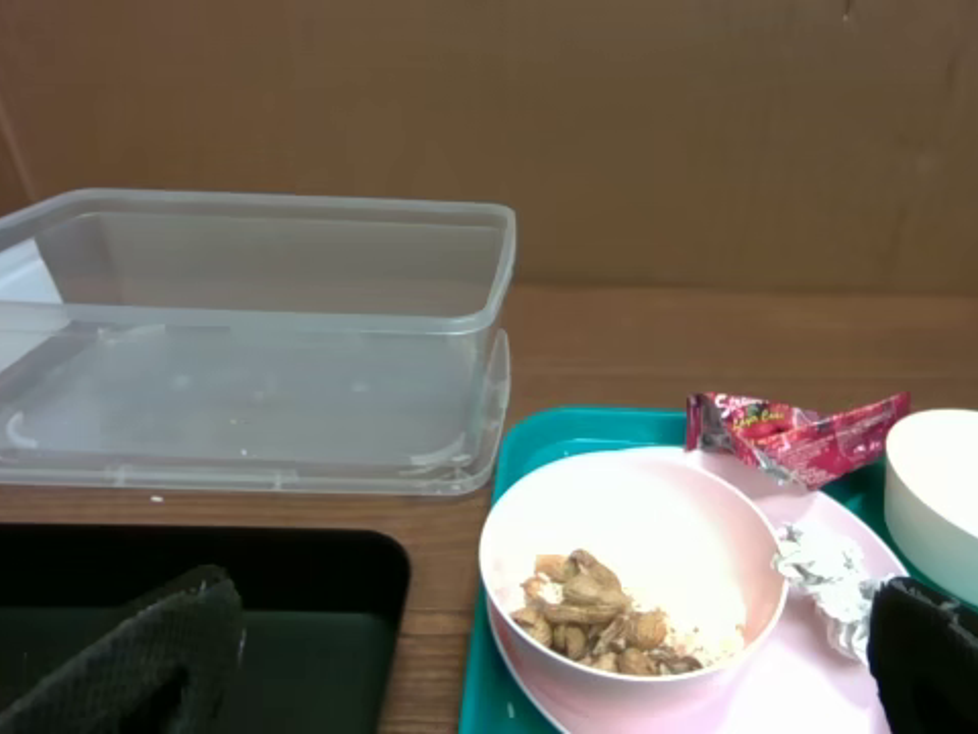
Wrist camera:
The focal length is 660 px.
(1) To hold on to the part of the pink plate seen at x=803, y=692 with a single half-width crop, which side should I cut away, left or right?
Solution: left
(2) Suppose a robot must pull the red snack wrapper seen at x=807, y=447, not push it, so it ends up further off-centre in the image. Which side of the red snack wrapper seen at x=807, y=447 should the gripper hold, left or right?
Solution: right
